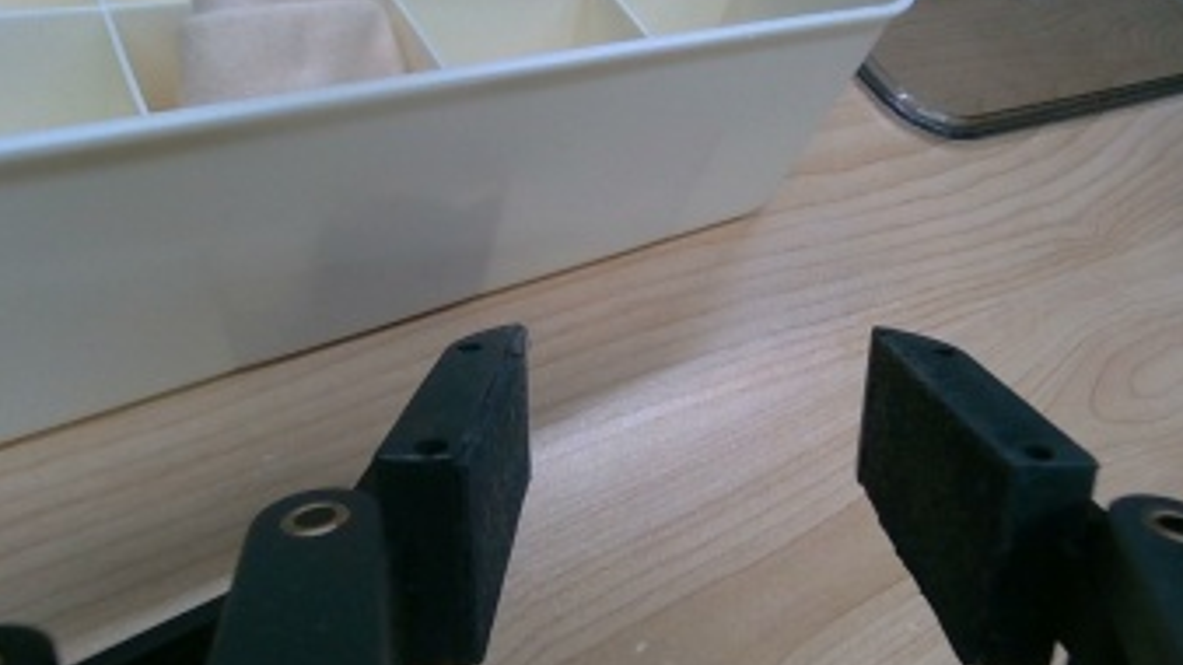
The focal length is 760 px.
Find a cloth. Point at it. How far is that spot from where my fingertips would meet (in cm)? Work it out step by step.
Where the fingertips would meet: at (692, 387), depth ≈ 11.2 cm
Cloth: at (285, 36), depth ≈ 15.1 cm
Ahead = object depth - fingertip depth = 15.1 - 11.2 = 3.9 cm
Right of the fingertips ≈ -7.8 cm
Down from the fingertips ≈ -6.8 cm
Total distance = √(ahead² + right² + down²) = √(3.9² + (-7.8)² + (-6.8)²) = 11.1 cm
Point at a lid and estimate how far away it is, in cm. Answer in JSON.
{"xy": [1069, 29], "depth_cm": 37.5}
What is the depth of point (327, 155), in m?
0.123
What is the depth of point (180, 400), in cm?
16.0
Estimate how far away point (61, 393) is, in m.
0.139
